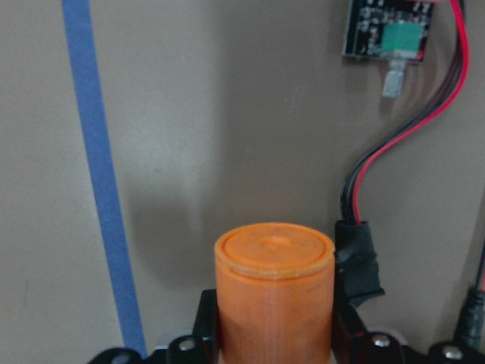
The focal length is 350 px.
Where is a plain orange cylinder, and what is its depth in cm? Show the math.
Pixel: (275, 267)
Opposite edges: (217, 293), (333, 293)
Apparent size = 333 - 217 = 116 px
Real size: about 4.3 cm
Distance = focal length * real size / apparent size = 350 * 4.3 / 116 = 13.0 cm
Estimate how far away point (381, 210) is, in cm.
16.5
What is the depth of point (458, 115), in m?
0.16
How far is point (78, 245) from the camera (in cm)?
15.6
